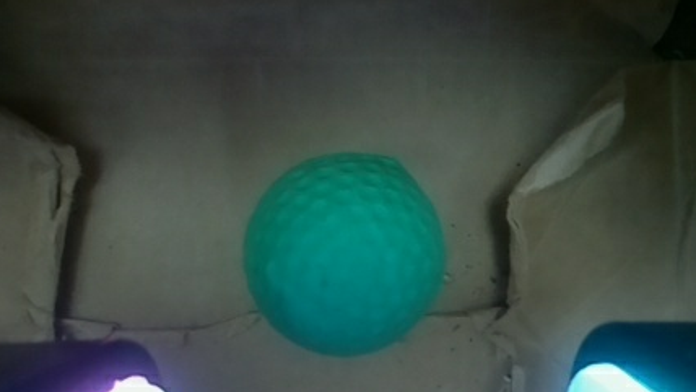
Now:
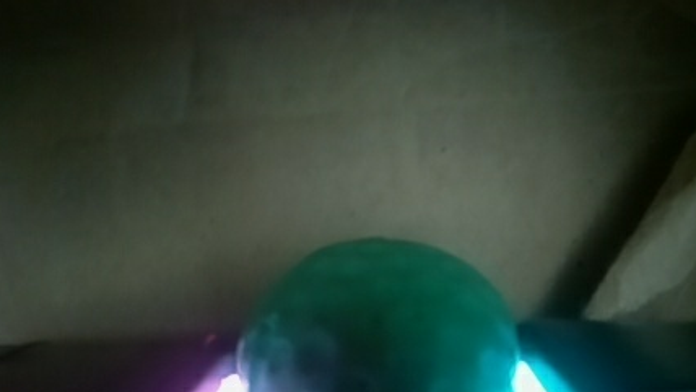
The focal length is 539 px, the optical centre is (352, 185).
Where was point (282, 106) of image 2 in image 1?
[329, 61]
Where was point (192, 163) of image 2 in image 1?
[272, 92]
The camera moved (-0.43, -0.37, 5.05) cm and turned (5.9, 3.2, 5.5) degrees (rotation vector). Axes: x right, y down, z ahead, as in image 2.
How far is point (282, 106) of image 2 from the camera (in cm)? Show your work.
Same point in image 1: (329, 61)
Lens distortion: small
Corrected for the turn = (329, 61) rotated by (-5.9, -3.2, -5.5) degrees = (290, 122)
Shift in y = 122 - 106 = 16 px
Pixels from centre = 122 - 185 = -63 px
Depth = (focal length × move down - pixels from centre × move ahead) / shift = (539 × (-0.37) - (-63) × 5.05) / 16 = (-199.43 - (-318.15)) / 16 = 118.72 / 16 = 7.4 cm
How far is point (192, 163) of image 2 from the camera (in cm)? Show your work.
Same point in image 1: (272, 92)
Lens distortion: small
Corrected for the turn = (272, 92) rotated by (-5.9, -3.2, -5.5) degrees = (236, 157)
Shift in x = 236 - 192 = 44 px
Pixels from centre = 236 - 352 = -116 px
Depth = (focal length × move right - pixels from centre × move ahead) / shift = (539 × (-0.43) - (-116) × 5.05) / 44 = (-231.77 - (-585.8)) / 44 = 354.03 / 44 = 8.0 cm
